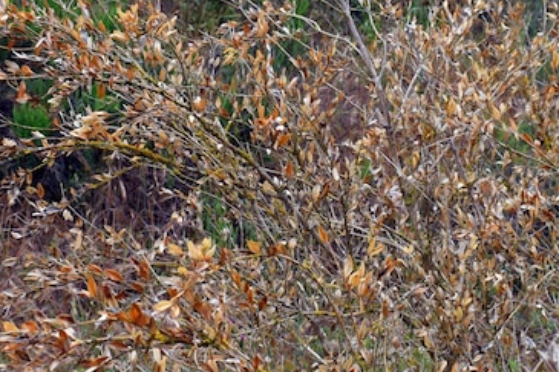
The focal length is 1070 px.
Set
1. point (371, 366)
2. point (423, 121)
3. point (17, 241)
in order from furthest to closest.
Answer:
1. point (17, 241)
2. point (423, 121)
3. point (371, 366)

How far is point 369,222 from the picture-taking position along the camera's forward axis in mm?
2503

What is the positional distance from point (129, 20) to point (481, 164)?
1.15m

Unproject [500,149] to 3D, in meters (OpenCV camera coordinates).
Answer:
(0.92, -0.15, 4.45)

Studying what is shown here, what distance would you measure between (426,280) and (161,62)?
2.72 feet

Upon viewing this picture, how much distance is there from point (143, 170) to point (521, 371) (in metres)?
2.15

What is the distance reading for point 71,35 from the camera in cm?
257

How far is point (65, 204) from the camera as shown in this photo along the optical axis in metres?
2.60

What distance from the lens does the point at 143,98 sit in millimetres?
2497

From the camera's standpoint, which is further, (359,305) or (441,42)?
(441,42)

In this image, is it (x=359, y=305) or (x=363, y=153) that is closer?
(x=359, y=305)

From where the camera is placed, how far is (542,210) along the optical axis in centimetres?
251

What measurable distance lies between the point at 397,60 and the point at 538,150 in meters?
0.59

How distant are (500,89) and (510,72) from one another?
0.07m

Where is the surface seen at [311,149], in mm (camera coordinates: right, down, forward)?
(76, -87, 2535)

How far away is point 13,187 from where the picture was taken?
2675 mm

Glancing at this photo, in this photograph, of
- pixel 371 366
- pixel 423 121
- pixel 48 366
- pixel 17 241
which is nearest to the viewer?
pixel 48 366

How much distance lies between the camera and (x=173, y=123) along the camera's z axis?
262 centimetres

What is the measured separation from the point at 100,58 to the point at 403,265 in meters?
0.87

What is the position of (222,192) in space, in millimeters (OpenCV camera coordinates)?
(-140, 15, 2643)

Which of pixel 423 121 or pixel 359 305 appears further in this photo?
pixel 423 121

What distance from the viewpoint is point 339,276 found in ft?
8.07

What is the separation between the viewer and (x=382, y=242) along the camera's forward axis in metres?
2.60
